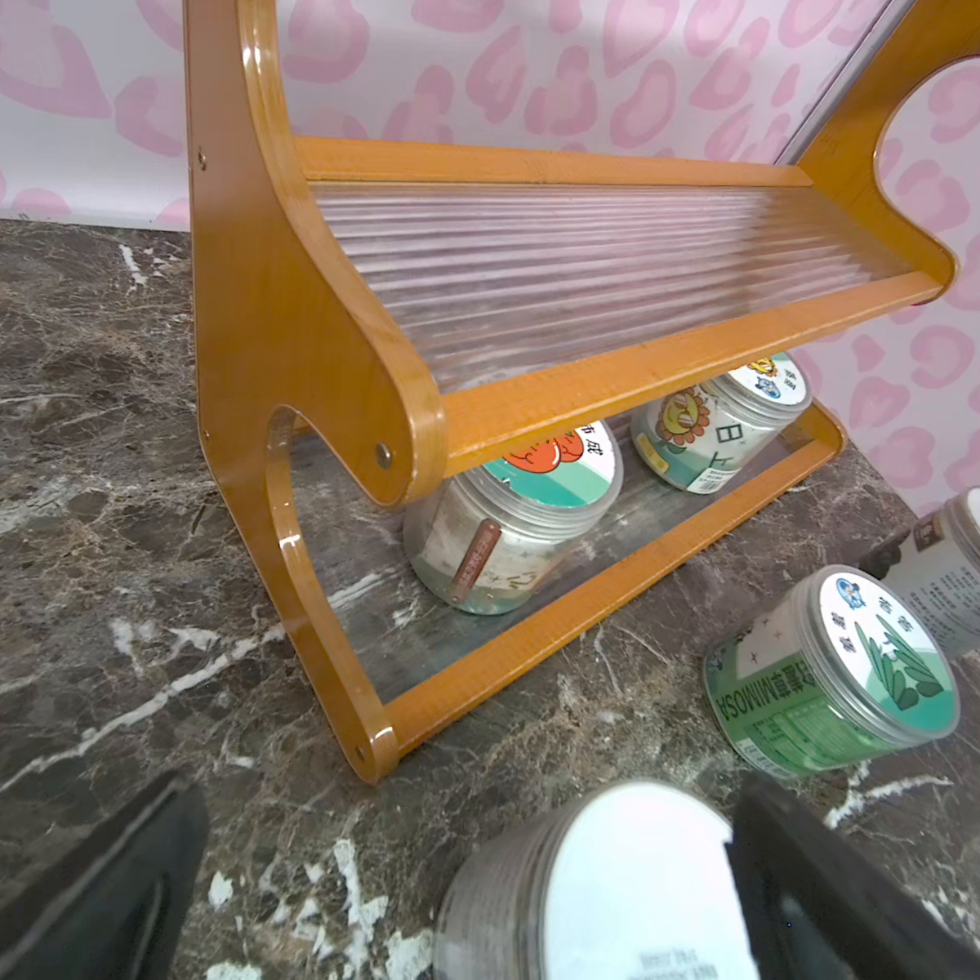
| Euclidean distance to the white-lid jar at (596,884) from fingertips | 0.087 m. |
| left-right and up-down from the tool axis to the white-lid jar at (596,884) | Right 0.037 m; down 0.074 m. |
